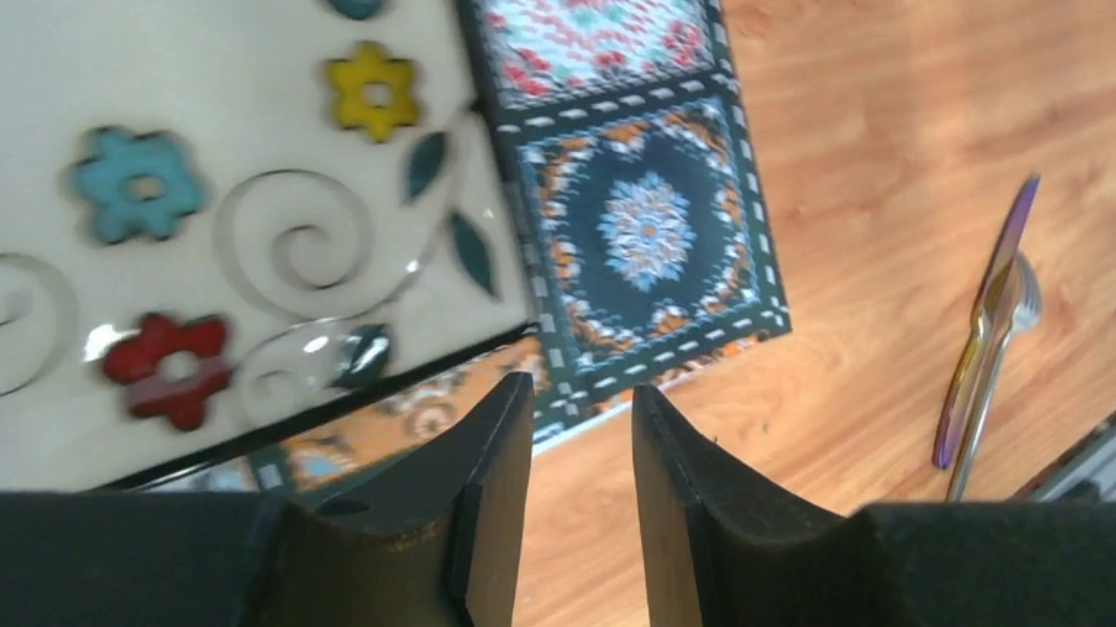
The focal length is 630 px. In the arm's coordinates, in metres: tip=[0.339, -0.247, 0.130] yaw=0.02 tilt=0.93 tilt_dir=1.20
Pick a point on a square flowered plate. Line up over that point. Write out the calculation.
Square flowered plate: at (232, 236)
Where the gripper would land: (463, 354)
Gap right in the image ≈ -0.077 m
Gap up in the image ≈ 0.042 m
Image right, in the arm's axes = (cos(yaw), sin(yaw)) = (cos(0.02), sin(0.02)) = (1.000, 0.020)
Image up, in the arm's axes = (-sin(yaw), cos(yaw)) = (-0.020, 1.000)
Move = gap right · image right + gap up · image up = -0.077 · (1.000, 0.020) + 0.042 · (-0.020, 1.000) = (-0.078, 0.040) m
New position = tip + move = (0.339, -0.247) + (-0.078, 0.040) = (0.261, -0.207) m
Length of the move = √((-0.078)² + 0.040²) = 0.088 m
Lined up to begin with (within 0.02 m)? 0.088 ≥ 0.02, so no
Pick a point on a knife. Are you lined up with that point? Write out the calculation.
Knife: at (964, 382)
Where the gripper would land: (463, 354)
Gap right in the image ≈ 0.349 m
Gap up in the image ≈ -0.032 m
Image right, in the arm's axes = (cos(yaw), sin(yaw)) = (cos(0.02), sin(0.02)) = (1.000, 0.020)
Image up, in the arm's axes = (-sin(yaw), cos(yaw)) = (-0.020, 1.000)
Move = gap right · image right + gap up · image up = 0.349 · (1.000, 0.020) + (-0.032) · (-0.020, 1.000) = (0.350, -0.025) m
New position = tip + move = (0.339, -0.247) + (0.350, -0.025) = (0.689, -0.272) m
Length of the move = √(0.350² + (-0.025)²) = 0.351 m
Lined up (within 0.02 m)? 0.351 ≥ 0.02, so no
